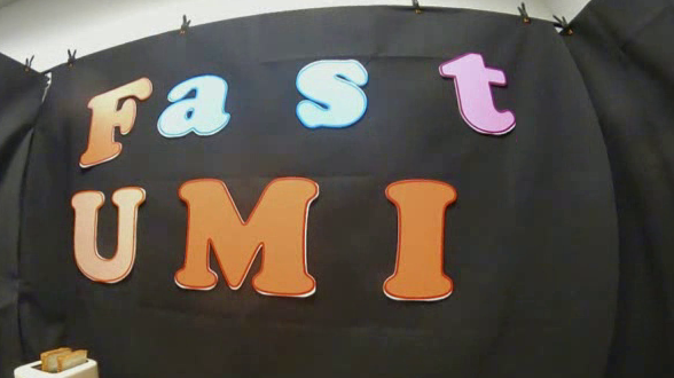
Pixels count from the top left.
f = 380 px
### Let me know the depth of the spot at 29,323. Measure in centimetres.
81.3 cm from the camera.

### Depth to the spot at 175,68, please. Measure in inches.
40.5 in.

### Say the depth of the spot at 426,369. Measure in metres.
Somewhere near 0.686 m.

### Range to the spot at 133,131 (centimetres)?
Roughly 97.5 cm from the viewpoint.

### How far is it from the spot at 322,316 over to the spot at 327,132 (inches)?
Somewhere around 18.9 in.

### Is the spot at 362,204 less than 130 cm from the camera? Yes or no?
Yes.

